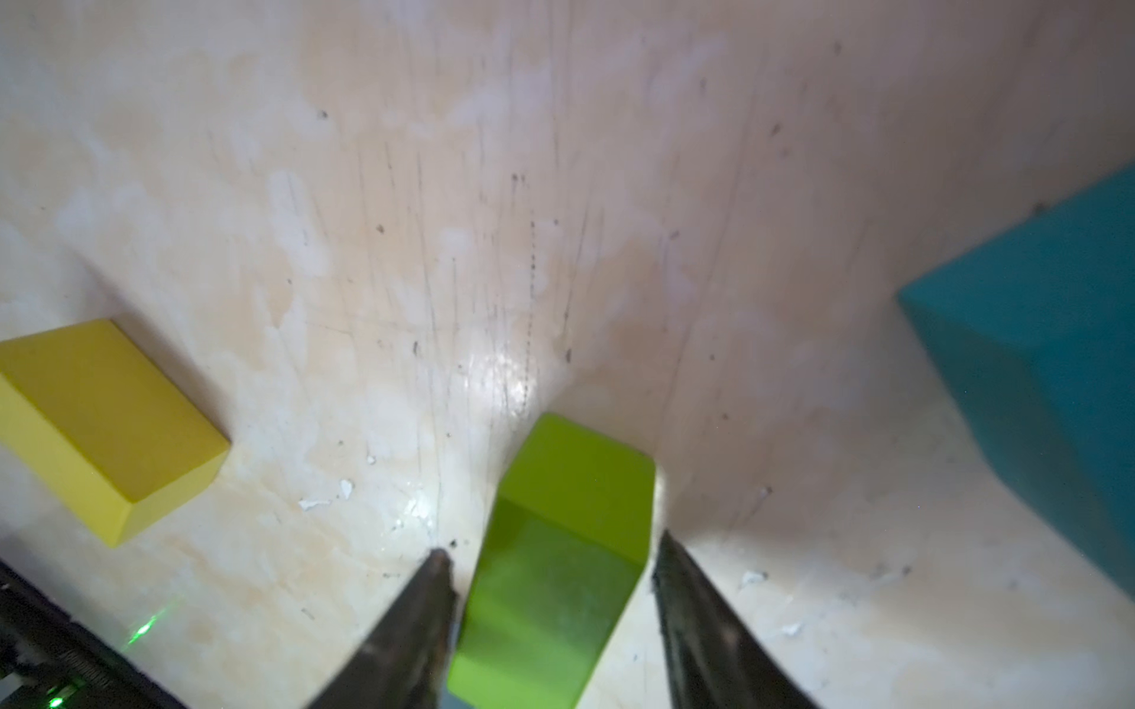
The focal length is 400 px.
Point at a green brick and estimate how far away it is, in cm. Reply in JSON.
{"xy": [565, 550], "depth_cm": 7.3}
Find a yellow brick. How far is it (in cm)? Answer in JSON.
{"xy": [100, 424], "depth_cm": 11.6}
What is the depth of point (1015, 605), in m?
0.082
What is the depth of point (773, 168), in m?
0.071
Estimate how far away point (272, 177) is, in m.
0.101
